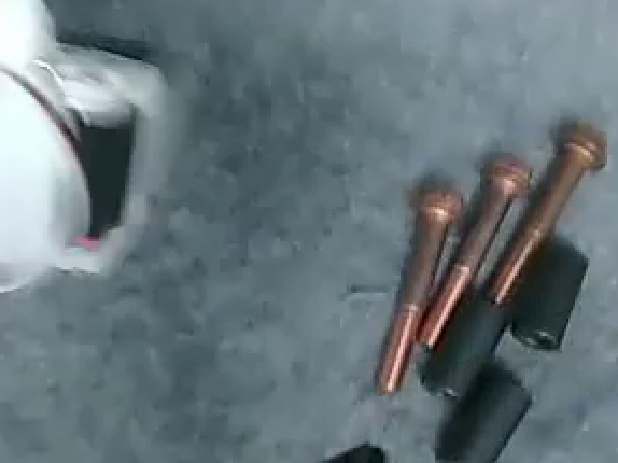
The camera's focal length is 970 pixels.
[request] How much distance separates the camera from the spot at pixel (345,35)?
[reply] 0.376 meters
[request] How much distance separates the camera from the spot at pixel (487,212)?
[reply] 0.333 meters
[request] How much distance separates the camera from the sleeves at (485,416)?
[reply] 0.302 meters
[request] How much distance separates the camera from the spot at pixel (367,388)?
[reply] 0.323 meters
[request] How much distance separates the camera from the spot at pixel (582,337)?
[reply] 0.321 meters
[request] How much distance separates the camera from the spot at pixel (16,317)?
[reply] 0.344 meters
